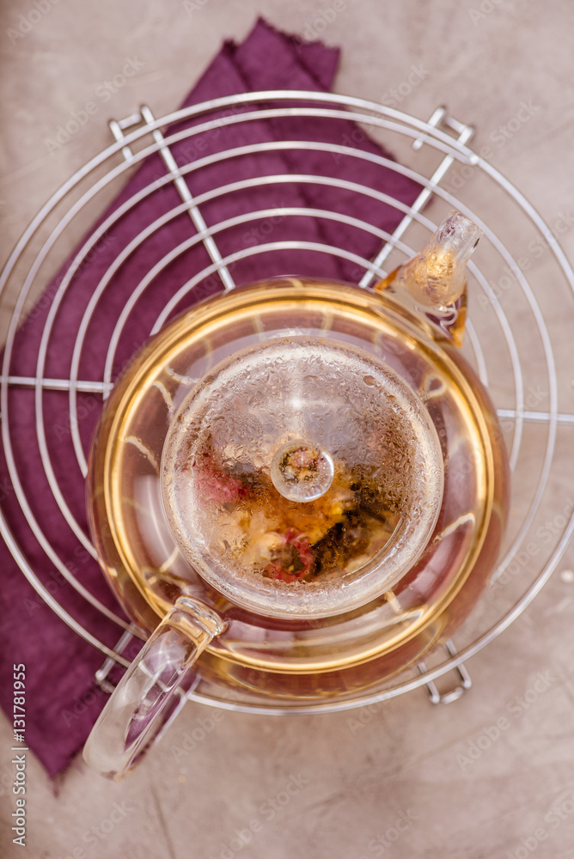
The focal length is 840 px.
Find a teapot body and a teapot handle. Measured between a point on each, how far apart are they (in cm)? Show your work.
Teapot body: at (342, 635), depth ≈ 30.3 cm
Teapot handle: at (150, 689), depth ≈ 28.6 cm
Gap in the image plane ≈ 6.8 cm
Depth gap = 30.3 - 28.6 = 1.7 cm
Distance = sqrt(gap in the image plane^2 + depth gap^2) = sqrt(6.8^2 + 1.7^2) = 7.0 cm
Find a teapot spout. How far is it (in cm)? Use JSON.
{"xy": [440, 275], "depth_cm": 32.3}
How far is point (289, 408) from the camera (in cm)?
27.8
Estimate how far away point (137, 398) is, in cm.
31.6
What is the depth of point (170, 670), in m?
0.286
